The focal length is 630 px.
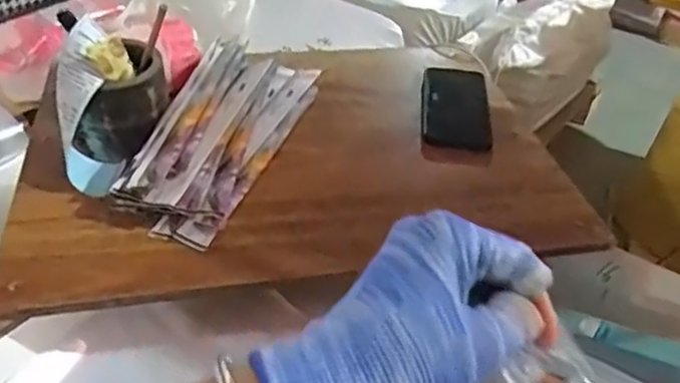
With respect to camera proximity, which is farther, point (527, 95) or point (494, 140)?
point (527, 95)

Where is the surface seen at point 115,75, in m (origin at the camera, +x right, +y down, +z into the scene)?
(-0.210, -0.109, 0.590)

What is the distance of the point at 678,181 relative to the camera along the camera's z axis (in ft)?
4.721

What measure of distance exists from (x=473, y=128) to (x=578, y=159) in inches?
47.57

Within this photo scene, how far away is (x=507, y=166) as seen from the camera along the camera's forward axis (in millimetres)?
681

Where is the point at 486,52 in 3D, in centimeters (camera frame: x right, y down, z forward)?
(38.6, -36.5, 165.2)

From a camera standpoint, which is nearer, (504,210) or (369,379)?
(369,379)

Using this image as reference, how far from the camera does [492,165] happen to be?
0.682 m

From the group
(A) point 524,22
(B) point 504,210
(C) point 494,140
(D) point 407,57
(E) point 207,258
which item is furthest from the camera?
(A) point 524,22

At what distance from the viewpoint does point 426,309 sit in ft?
0.802

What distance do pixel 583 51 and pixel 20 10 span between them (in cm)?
127.0

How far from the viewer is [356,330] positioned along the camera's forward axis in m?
0.244

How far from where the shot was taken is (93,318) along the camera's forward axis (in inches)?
23.04

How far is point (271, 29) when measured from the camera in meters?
1.553

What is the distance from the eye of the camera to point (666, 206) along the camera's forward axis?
1.472m

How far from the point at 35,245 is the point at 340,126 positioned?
33.6cm

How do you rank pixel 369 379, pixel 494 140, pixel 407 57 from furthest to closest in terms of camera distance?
pixel 407 57, pixel 494 140, pixel 369 379

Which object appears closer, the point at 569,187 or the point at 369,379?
the point at 369,379

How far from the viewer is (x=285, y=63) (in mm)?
801

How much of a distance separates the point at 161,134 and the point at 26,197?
0.446ft

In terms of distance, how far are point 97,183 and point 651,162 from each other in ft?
4.273

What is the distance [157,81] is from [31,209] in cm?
16.8

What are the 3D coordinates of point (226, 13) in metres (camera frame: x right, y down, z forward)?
(-0.229, -0.359, 1.269)
